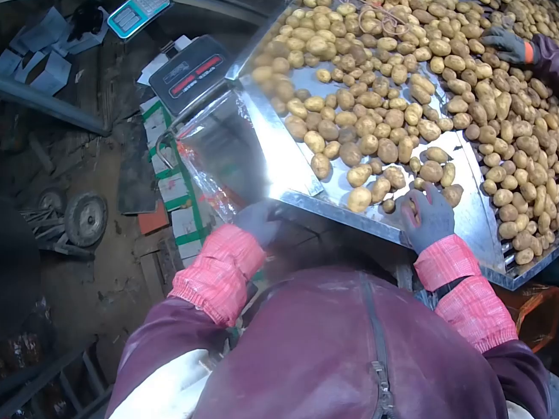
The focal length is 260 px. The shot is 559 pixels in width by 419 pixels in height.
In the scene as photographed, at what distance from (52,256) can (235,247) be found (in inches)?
79.52

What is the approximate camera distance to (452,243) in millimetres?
354

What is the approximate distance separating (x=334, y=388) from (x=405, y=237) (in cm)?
34.8

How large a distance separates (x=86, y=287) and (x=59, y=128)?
1.378 m

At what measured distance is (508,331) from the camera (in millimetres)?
222

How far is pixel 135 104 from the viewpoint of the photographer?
1366 mm

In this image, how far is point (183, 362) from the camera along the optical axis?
200 millimetres

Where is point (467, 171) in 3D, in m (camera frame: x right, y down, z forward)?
(0.400, -0.088, 0.451)

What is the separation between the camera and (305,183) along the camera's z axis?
0.494m

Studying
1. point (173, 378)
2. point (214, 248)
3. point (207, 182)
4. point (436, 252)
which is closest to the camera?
point (173, 378)

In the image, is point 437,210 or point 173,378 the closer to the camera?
point 173,378

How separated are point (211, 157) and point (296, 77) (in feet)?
2.630

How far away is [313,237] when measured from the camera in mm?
1164

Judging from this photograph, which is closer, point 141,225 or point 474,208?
point 474,208

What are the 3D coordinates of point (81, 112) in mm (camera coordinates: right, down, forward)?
(-1496, -769, 1473)

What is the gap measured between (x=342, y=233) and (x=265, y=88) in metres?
0.765

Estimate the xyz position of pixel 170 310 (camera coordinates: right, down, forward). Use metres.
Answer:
(-0.144, 0.131, 0.306)

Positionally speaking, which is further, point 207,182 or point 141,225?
point 141,225

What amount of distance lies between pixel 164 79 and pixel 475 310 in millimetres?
1224

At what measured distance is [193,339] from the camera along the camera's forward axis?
0.257m

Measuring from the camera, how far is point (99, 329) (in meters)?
1.304

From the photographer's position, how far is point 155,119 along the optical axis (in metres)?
1.375

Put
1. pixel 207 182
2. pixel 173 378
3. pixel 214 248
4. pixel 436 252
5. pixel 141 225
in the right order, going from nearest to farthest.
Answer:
pixel 173 378 < pixel 436 252 < pixel 214 248 < pixel 207 182 < pixel 141 225
